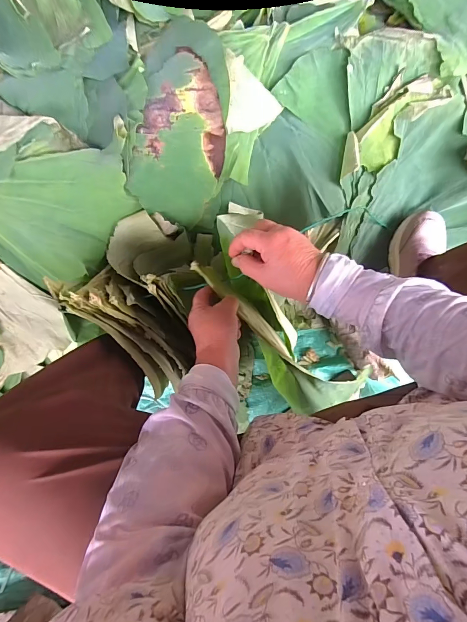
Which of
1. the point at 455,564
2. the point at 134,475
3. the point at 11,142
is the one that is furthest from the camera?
the point at 11,142

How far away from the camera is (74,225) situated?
585 millimetres

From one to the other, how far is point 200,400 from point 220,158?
427mm

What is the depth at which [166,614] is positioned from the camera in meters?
0.19

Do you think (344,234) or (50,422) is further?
(344,234)

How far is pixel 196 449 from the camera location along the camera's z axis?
11.79 inches

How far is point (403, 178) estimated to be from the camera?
0.63 metres

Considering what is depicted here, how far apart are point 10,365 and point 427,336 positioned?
69.7cm

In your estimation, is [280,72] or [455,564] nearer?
[455,564]

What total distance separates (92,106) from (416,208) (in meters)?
0.64

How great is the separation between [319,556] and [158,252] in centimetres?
52.9

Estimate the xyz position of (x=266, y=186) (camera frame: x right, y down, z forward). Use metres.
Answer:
(0.058, -0.219, 0.608)

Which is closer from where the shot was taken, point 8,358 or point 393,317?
point 393,317

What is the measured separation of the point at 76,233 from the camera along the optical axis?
589 mm

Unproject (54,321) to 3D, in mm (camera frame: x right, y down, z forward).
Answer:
(-336, 20, 647)

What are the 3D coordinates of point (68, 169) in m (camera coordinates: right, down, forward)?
(-0.275, -0.235, 0.573)

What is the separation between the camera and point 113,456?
13.13 inches

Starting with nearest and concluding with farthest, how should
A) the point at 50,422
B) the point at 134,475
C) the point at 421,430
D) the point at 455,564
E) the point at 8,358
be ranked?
the point at 455,564 → the point at 421,430 → the point at 134,475 → the point at 50,422 → the point at 8,358

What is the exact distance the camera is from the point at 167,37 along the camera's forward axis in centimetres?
63.1

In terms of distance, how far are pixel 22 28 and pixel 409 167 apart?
0.75m

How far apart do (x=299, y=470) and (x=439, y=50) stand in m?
0.73

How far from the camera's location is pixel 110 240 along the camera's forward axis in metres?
0.60

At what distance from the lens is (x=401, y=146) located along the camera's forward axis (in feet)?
2.00
